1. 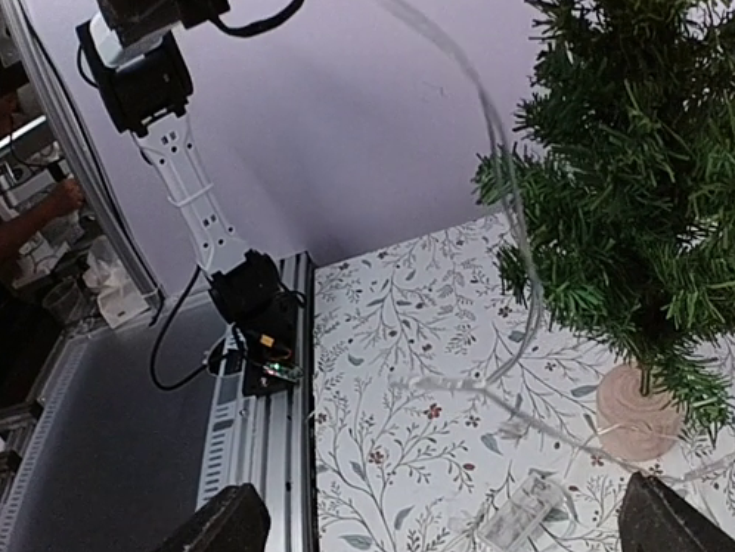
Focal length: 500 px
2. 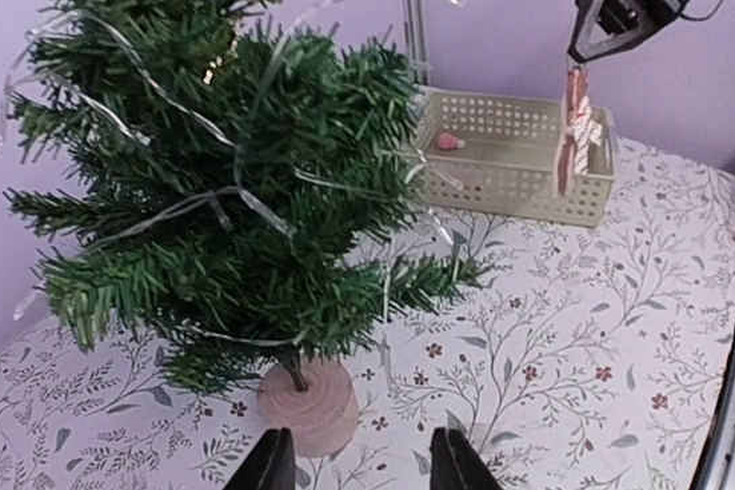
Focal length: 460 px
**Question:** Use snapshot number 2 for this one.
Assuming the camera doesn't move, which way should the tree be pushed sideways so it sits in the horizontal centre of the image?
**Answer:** Right

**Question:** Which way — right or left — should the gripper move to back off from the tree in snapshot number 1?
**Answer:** Left

